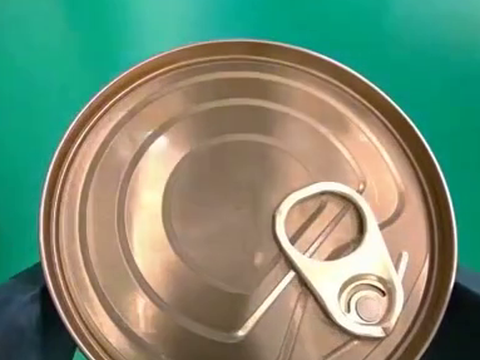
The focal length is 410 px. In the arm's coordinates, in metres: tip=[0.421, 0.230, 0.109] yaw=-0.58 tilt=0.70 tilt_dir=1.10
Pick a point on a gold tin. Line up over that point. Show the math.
Gold tin: pixel (247, 233)
Where the gripper would land: (247, 266)
Gap right in the image ≈ 0.001 m
Gap up in the image ≈ 0.003 m
Image right, in the arm's axes = (cos(yaw), sin(yaw)) = (cos(-0.58), sin(-0.58)) = (0.836, -0.548)
Image up, in the arm's axes = (-sin(yaw), cos(yaw)) = (0.548, 0.836)
Move = gap right · image right + gap up · image up = 0.001 · (0.836, -0.548) + 0.003 · (0.548, 0.836) = (0.002, 0.002) m
Target = tip + move = (0.421, 0.230) + (0.002, 0.002) = (0.423, 0.232) m
Distance to move = √(0.002² + 0.002²) = 0.003 m
Already lined up (within 0.02 m)? 0.003 < 0.02, so yes
